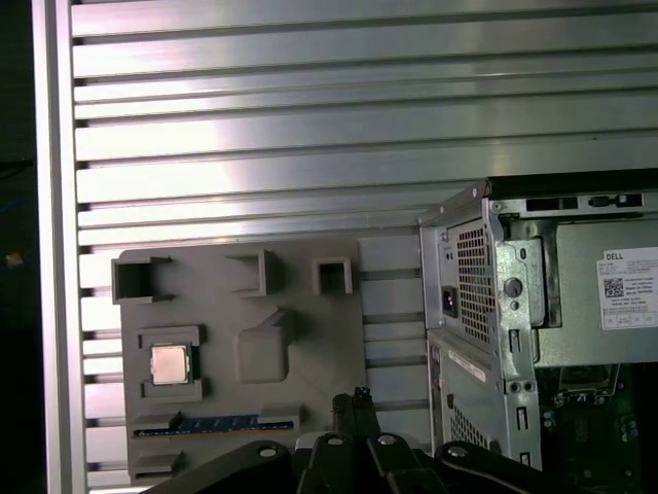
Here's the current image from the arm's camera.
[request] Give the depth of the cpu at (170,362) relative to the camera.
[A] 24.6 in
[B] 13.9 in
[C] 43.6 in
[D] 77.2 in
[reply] [B] 13.9 in
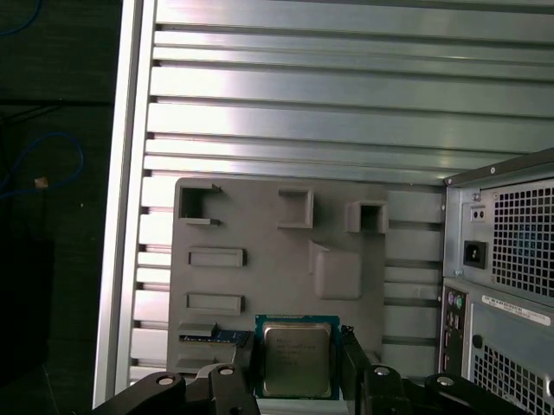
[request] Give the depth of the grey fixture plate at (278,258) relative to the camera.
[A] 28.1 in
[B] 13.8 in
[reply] [B] 13.8 in
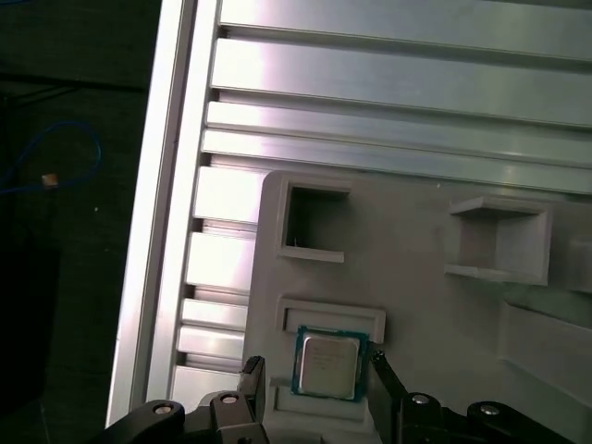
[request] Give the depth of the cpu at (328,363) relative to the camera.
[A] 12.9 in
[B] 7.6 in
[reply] [B] 7.6 in
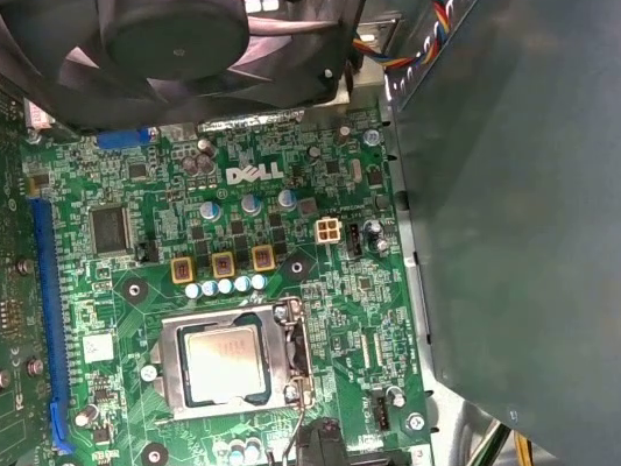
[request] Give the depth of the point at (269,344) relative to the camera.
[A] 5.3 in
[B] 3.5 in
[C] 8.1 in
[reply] [C] 8.1 in
